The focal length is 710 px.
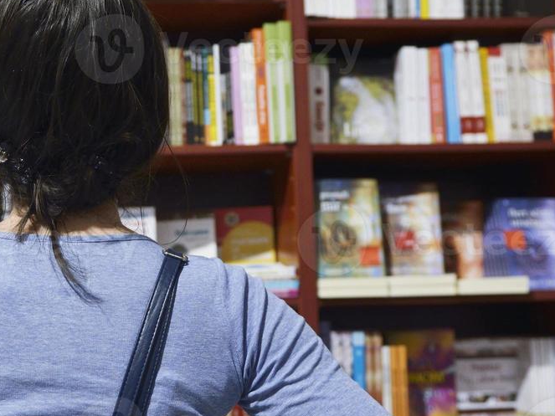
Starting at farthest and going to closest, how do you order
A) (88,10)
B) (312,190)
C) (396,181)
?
1. (396,181)
2. (312,190)
3. (88,10)

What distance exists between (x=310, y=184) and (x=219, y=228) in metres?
0.30

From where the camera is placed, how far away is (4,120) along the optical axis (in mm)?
688

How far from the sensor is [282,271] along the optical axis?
1897 millimetres

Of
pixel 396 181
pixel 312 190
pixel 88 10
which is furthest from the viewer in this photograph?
pixel 396 181

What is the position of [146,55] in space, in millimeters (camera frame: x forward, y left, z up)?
(707, 130, 150)

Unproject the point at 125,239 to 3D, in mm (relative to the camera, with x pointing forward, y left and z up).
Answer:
(706, 153, -32)

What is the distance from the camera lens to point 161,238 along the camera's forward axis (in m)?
1.99

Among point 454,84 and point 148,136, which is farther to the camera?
point 454,84

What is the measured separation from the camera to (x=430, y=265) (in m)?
2.09

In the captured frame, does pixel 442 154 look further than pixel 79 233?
Yes

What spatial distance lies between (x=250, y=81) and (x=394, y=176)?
26.5 inches

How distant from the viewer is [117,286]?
67 cm

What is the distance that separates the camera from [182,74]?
6.25 ft

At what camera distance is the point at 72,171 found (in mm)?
691

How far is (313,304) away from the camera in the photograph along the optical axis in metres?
1.87

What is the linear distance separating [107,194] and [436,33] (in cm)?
169

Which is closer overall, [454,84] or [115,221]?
[115,221]

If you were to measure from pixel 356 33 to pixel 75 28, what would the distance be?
58.6 inches

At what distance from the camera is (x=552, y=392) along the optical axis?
2147 millimetres

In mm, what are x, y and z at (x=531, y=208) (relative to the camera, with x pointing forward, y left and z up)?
(2192, -716, -9)

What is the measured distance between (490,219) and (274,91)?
0.79m

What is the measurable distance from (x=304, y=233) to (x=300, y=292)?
0.50ft
